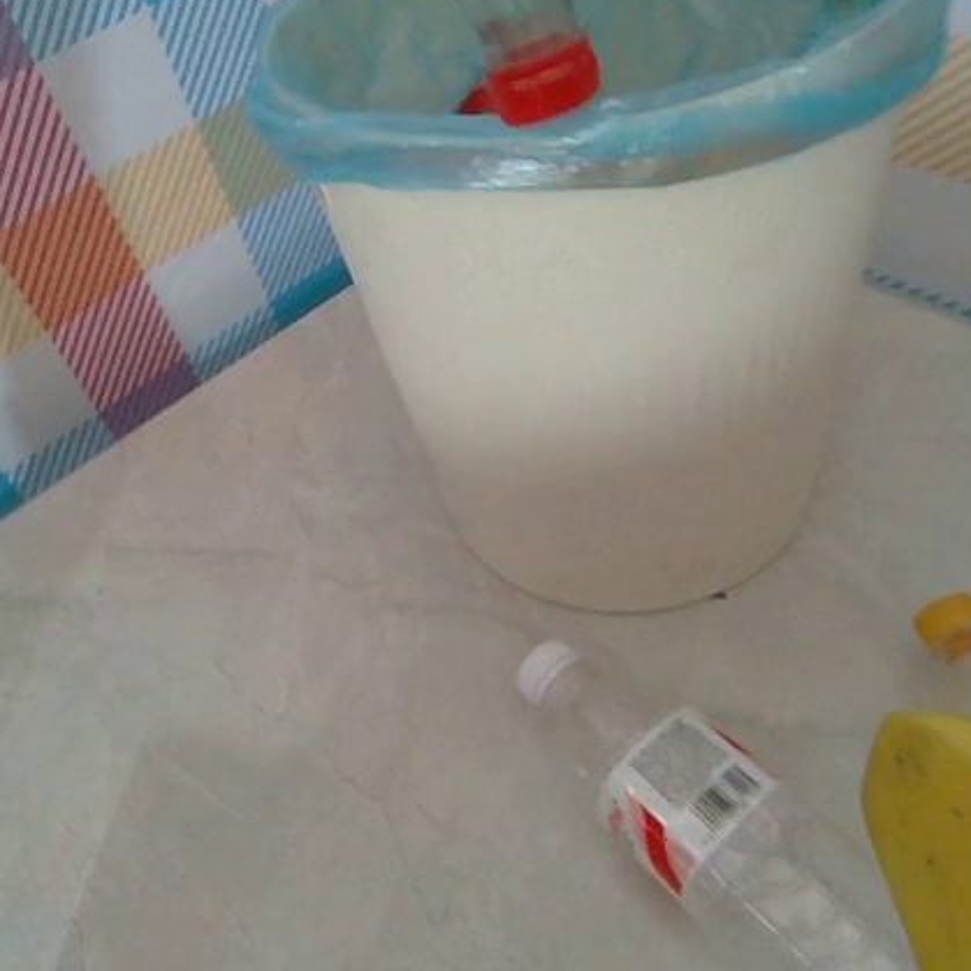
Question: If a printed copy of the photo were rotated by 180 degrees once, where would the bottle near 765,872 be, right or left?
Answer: Left.

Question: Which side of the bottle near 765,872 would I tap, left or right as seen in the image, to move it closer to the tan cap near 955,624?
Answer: Left.

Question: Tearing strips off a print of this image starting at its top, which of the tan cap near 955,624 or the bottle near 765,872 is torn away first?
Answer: The tan cap.

